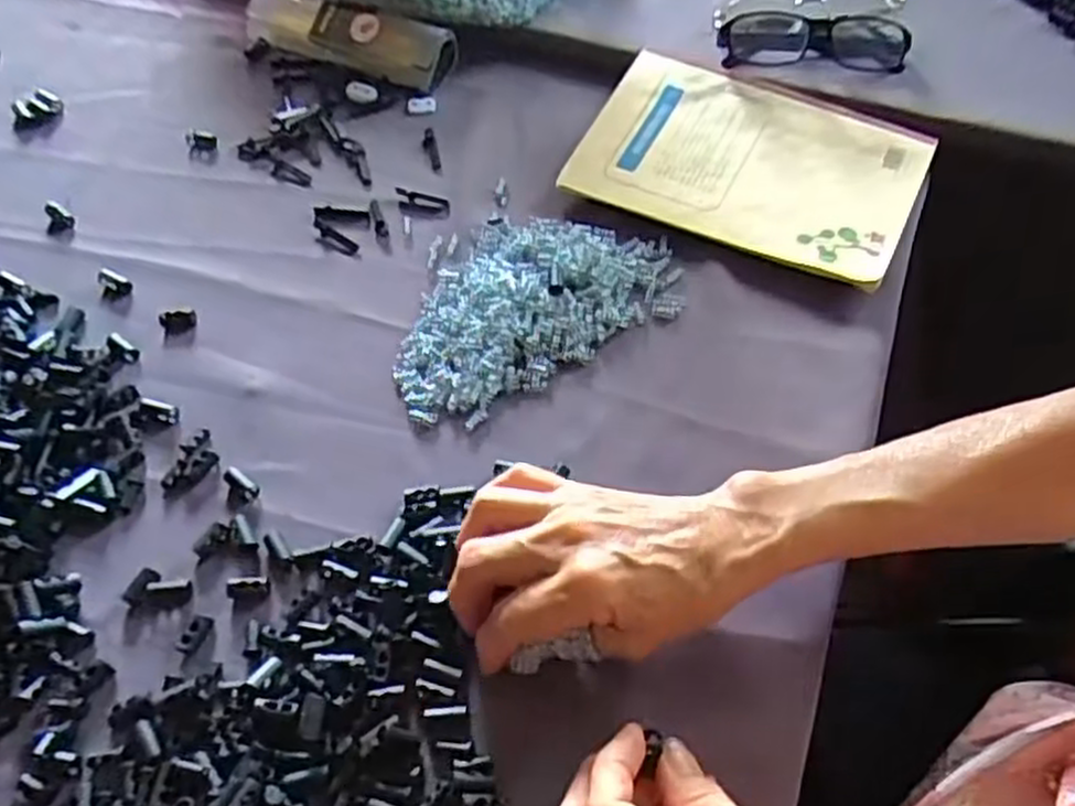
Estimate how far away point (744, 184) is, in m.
0.527
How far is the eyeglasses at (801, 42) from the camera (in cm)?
57.8
